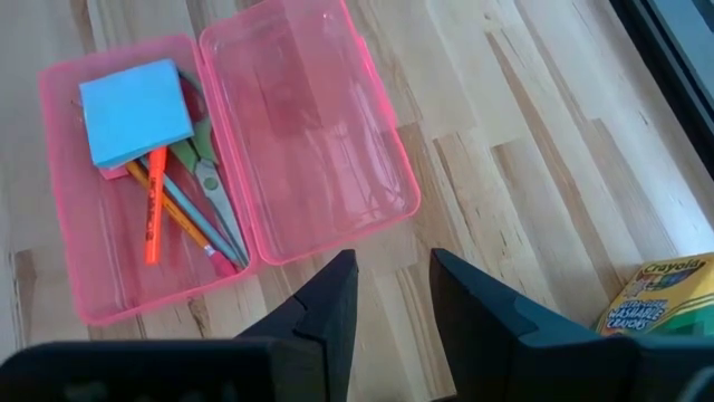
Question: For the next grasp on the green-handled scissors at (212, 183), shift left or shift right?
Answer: left

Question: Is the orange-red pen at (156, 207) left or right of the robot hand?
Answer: left

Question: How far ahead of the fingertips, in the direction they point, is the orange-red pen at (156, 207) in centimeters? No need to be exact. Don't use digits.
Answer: sixteen centimetres

